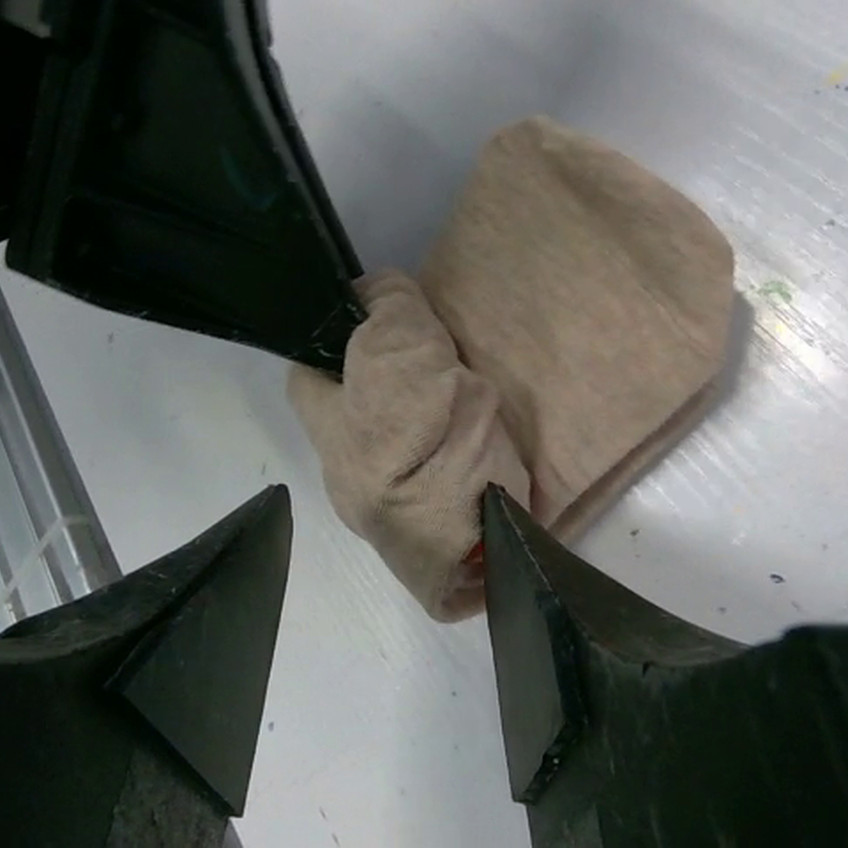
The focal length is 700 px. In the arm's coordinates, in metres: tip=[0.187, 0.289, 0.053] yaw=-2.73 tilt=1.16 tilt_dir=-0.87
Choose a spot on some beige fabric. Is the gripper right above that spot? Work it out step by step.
Beige fabric: pixel (576, 281)
Going straight down, the gripper lands at: (412, 509)
Gap right in the image ≈ 0.035 m
Gap up in the image ≈ 0.055 m
Image right, in the arm's axes = (cos(yaw), sin(yaw)) = (cos(-2.73), sin(-2.73)) = (-0.916, -0.400)
Image up, in the arm's axes = (-sin(yaw), cos(yaw)) = (0.400, -0.916)
Move = gap right * image right + gap up * image up = 0.035 * (-0.916, -0.400) + 0.055 * (0.400, -0.916) = (-0.010, -0.064) m
New position = tip + move = (0.187, 0.289) + (-0.010, -0.064) = (0.177, 0.225) m
Distance to move = sqrt((-0.010)^2 + (-0.064)^2) = 0.065 m
Lined up (within 0.02 m)? 0.065 >= 0.02, so no
